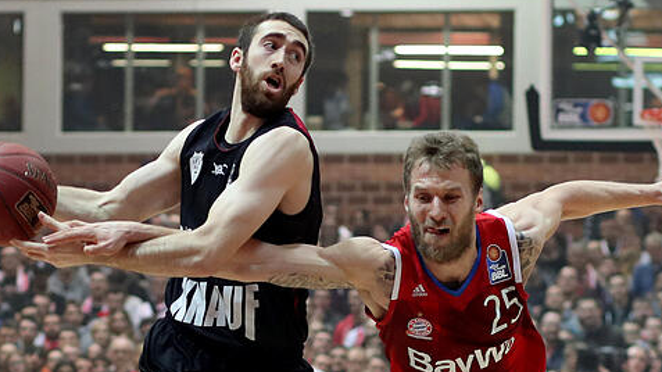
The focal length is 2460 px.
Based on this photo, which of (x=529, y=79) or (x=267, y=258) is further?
(x=529, y=79)

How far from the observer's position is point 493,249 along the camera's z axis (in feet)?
27.5

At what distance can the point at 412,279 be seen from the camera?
27.0ft

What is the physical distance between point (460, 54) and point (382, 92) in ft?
3.24

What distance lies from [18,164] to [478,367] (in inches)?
69.0

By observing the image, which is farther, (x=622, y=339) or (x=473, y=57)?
(x=473, y=57)

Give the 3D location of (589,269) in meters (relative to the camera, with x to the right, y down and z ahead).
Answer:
(2.16, 0.70, 20.63)

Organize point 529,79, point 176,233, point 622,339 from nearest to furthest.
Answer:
point 176,233, point 622,339, point 529,79

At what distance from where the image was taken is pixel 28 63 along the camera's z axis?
2763 cm

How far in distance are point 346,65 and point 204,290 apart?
19238mm

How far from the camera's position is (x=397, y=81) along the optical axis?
88.8ft

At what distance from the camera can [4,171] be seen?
25.0 ft

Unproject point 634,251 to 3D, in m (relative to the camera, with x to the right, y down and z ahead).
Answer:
(2.59, 0.56, 20.97)

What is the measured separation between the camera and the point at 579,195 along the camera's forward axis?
8.99m

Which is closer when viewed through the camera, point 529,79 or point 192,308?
point 192,308

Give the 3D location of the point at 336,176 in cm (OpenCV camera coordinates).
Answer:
(6, -10, 2713)

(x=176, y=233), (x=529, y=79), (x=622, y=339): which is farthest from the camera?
(x=529, y=79)

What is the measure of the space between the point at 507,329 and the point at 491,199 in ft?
46.9

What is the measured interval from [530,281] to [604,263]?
2.08ft

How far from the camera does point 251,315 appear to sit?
26.4 ft

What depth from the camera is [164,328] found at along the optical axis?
326 inches

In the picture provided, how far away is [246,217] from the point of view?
24.9 ft

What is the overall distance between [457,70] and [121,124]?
386cm
